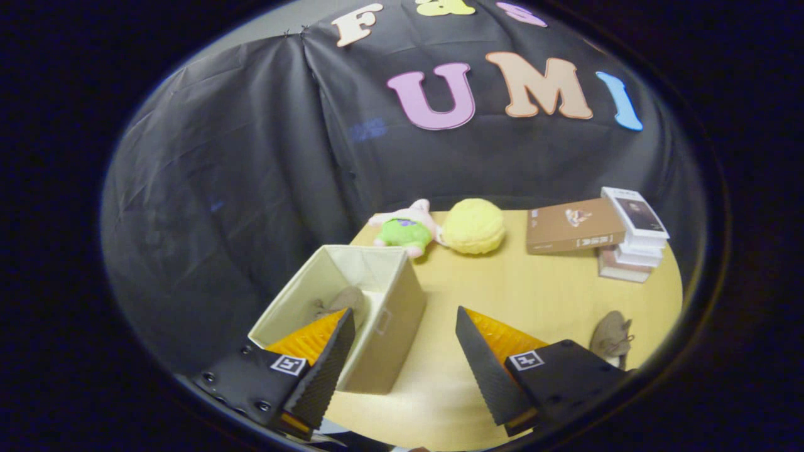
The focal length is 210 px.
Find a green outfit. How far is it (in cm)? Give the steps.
Location: (403, 233)
Opposite edges: (381, 229), (431, 237)
Apparent size = sqrt((431 - 381)^2 + (237 - 229)^2) = 51 px
Real size: about 12.9 cm
Distance from the camera = focal length * real size / apparent size = 210 * 12.9 / 51 = 53.1 cm
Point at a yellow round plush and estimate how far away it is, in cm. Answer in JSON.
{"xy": [473, 228], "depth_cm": 46.0}
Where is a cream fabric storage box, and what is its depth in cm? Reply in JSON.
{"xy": [372, 269], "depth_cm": 38.7}
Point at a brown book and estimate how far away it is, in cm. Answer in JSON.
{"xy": [579, 225], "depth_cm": 36.8}
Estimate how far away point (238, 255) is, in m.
0.553
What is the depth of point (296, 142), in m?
0.659
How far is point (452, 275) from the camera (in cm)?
46.9
